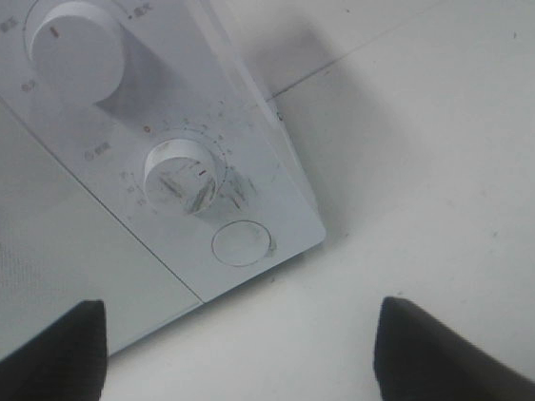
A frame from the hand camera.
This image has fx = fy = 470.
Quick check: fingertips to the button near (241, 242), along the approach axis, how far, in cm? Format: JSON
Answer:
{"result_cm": 15.4}
